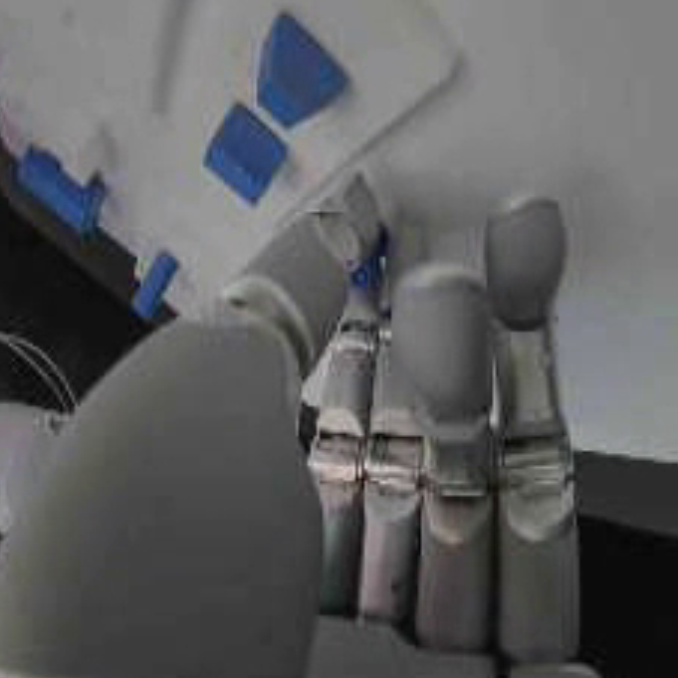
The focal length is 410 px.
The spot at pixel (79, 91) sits 150mm from the camera.
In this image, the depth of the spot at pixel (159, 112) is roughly 148mm.
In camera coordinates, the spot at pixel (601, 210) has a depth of 93mm.
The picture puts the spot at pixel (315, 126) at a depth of 112mm.
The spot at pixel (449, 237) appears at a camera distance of 130mm.
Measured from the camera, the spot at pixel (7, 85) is 153mm away.
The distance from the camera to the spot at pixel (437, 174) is 114mm.
